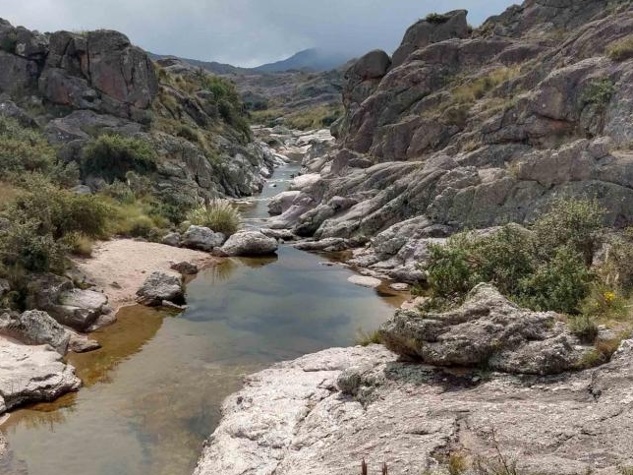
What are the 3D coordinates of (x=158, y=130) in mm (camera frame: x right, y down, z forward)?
(-11348, -7689, 41370)

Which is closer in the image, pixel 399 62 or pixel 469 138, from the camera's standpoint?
pixel 469 138

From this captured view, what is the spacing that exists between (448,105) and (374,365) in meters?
26.8

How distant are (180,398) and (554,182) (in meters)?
17.3

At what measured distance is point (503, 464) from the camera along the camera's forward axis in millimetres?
5566

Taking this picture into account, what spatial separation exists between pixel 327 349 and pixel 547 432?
7807 millimetres

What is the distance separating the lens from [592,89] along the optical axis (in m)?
25.7

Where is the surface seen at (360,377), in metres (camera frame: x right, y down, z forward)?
(0.72, 2.34, 9.95)

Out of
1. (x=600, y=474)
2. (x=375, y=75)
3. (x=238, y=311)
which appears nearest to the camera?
(x=600, y=474)

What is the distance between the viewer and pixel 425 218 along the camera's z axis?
992 inches

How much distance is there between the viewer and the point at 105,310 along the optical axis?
1632 cm

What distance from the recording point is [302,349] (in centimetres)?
1473

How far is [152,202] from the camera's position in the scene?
29.6 metres

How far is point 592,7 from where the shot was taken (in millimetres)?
36245

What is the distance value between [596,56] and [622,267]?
2015cm

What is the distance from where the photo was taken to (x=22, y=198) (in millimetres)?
18761

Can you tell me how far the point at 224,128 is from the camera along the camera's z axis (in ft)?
178

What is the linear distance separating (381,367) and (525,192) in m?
16.1

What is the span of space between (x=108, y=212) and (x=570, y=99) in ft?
67.1

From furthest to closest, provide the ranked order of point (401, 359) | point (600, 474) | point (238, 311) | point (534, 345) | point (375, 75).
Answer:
point (375, 75) → point (238, 311) → point (401, 359) → point (534, 345) → point (600, 474)

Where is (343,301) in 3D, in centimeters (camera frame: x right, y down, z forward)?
(85, 206, 1907)

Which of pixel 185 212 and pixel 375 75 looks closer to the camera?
pixel 185 212

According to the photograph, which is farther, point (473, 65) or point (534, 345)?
point (473, 65)
